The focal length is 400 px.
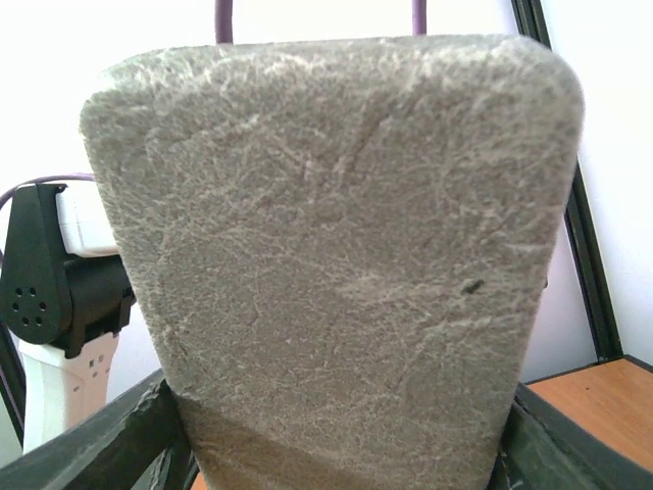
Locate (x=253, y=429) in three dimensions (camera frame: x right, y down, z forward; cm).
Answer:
(-1.4, 3.5, 7.5)

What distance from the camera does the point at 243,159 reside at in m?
0.053

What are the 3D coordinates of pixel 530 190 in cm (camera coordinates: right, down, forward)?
(2.6, -0.7, 5.0)

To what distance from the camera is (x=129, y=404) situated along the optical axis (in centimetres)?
6.7

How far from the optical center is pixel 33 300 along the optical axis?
30.6 cm

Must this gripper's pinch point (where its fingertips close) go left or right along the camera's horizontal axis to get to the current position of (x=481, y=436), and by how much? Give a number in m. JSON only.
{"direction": "right", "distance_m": 0.025}

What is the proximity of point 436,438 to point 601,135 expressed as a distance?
0.655m

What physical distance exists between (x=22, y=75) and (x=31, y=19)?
8.1 centimetres

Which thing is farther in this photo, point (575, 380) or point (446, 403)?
point (575, 380)

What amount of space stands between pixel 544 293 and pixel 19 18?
3.081ft

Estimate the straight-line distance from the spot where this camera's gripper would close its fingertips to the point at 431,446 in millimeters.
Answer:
31

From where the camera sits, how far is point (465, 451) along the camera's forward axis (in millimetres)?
69

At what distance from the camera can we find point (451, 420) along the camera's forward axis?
0.215 ft

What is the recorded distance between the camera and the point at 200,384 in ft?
0.237

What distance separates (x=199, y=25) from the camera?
0.597 meters

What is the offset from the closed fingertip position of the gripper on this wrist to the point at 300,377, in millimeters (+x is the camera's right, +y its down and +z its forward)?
(-6, -10, -28)

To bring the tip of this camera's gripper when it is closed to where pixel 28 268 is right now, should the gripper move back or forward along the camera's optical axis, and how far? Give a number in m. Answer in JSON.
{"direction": "forward", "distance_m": 0.205}

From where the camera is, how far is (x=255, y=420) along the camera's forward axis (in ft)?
0.243

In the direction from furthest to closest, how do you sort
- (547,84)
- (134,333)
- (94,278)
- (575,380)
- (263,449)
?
(134,333)
(575,380)
(94,278)
(263,449)
(547,84)

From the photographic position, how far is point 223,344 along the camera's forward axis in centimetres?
6.7

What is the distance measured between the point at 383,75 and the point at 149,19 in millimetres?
687

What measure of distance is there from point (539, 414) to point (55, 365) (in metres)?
0.384

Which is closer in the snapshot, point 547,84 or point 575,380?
point 547,84

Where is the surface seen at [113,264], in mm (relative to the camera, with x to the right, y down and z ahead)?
(-184, 19, 345)

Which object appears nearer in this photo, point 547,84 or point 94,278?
point 547,84

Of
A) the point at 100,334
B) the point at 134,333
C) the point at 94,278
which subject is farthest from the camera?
the point at 134,333
